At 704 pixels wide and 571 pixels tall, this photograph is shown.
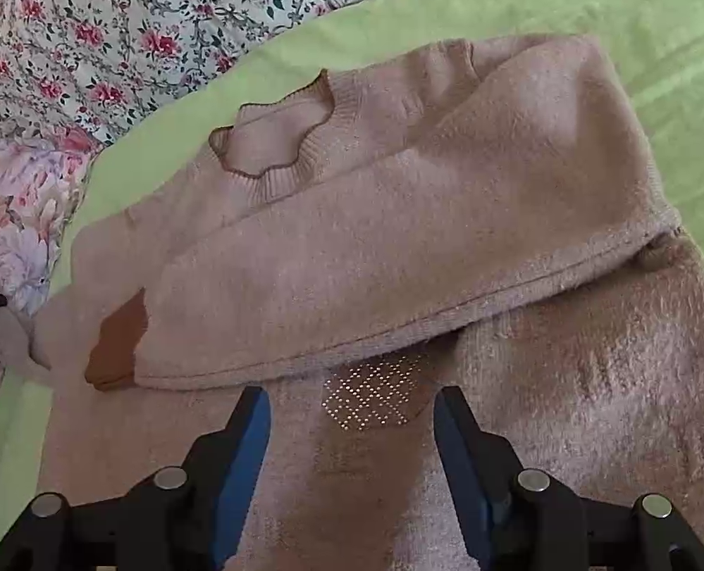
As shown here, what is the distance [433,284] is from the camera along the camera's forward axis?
19.2 centimetres

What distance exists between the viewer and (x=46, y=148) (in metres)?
0.547

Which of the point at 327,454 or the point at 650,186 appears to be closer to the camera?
the point at 650,186

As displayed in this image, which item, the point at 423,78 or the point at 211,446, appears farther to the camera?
the point at 423,78

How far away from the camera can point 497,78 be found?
0.221m

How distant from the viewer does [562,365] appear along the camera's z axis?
0.448ft

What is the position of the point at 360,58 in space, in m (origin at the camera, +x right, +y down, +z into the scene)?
(0.007, -0.188, 0.328)

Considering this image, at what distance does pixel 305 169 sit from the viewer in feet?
0.997

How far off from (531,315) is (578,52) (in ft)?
0.554

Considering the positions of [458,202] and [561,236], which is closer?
[561,236]

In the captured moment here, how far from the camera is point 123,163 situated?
19.30 inches

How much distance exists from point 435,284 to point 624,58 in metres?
0.188

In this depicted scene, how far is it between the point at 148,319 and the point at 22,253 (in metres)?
0.393

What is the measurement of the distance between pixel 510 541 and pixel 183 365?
238 mm

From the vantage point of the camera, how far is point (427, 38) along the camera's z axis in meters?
0.298

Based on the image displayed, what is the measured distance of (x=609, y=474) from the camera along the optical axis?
0.363ft

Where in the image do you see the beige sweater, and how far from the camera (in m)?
[425, 258], 0.212 m

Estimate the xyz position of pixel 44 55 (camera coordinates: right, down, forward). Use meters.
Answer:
(-0.415, -0.312, 0.419)
